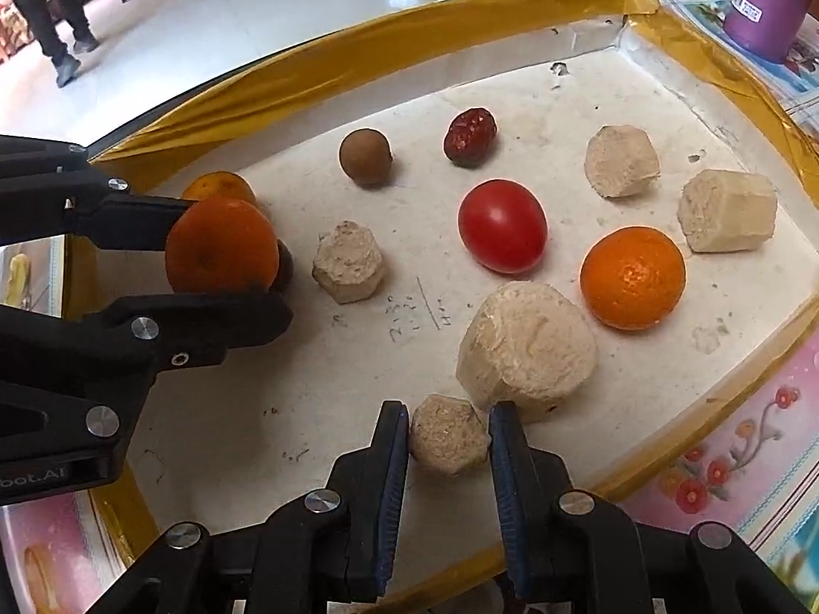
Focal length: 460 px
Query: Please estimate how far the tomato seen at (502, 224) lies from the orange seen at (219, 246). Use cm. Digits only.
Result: 8.8
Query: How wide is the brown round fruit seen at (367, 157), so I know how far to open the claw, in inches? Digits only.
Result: 0.8
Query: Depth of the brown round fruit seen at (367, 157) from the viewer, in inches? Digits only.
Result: 6.6
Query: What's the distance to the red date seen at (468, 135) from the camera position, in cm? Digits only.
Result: 17.8
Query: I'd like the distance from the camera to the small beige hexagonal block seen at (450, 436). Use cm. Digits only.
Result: 12.1
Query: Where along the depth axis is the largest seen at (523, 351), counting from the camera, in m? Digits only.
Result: 0.119
